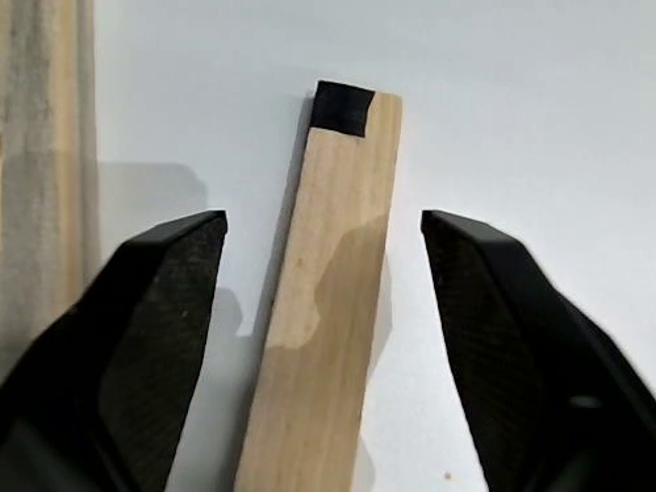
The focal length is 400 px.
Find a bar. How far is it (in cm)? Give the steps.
Location: (326, 282)
Edges: (276, 285), (376, 305)
Span in pixels = sqrt((376 - 276)**2 + (305 - 285)**2) = 102 px
True span ~ 2.7 cm
Distance from the camera = focal length * true span / span in pixels = 400 * 2.7 / 102 = 10.6 cm
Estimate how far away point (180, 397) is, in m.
0.077
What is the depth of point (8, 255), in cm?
9.8
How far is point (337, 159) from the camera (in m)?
0.114
